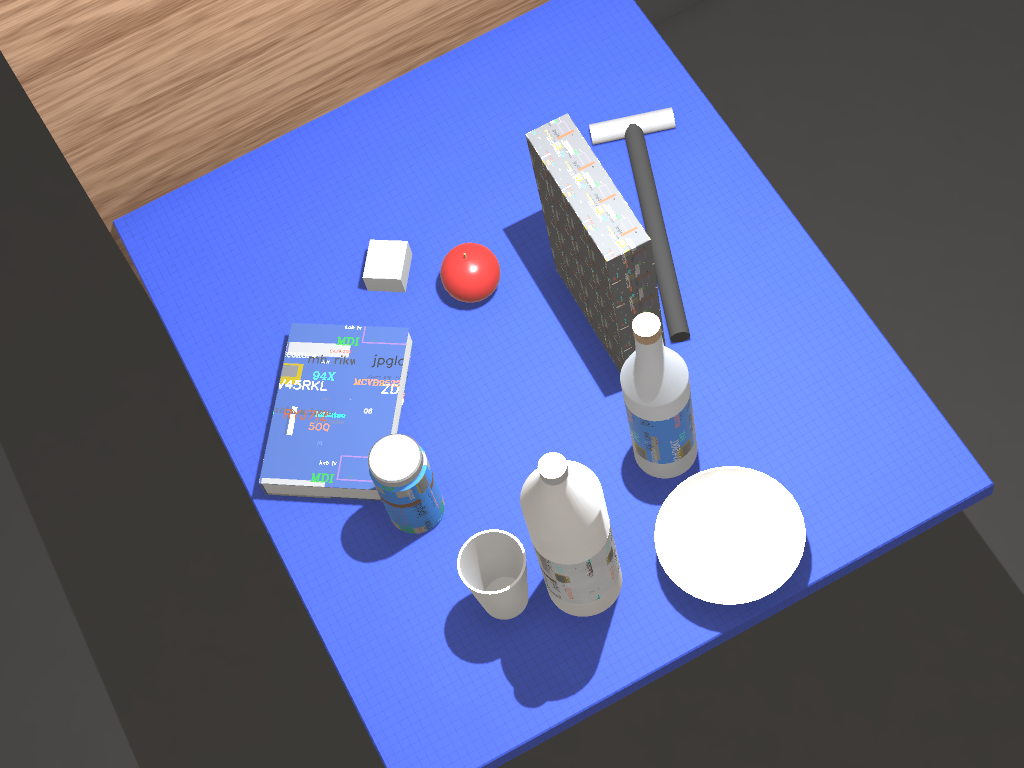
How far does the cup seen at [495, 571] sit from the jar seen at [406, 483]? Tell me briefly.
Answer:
About 0.16 m.
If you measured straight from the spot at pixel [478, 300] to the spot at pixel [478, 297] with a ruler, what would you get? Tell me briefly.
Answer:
Around 0.01 m.
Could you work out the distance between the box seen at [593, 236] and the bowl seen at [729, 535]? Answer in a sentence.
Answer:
I'd say 0.39 m.
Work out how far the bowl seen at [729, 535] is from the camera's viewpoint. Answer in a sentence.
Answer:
The depth is 2.19 m.
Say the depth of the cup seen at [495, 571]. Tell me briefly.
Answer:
Roughly 2.20 m.
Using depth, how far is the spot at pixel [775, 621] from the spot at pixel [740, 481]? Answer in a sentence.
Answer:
They're about 0.68 m apart.
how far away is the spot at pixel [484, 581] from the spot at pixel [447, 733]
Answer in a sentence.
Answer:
I get 0.18 m.
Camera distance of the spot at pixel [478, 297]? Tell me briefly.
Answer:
Looks like 2.36 m.
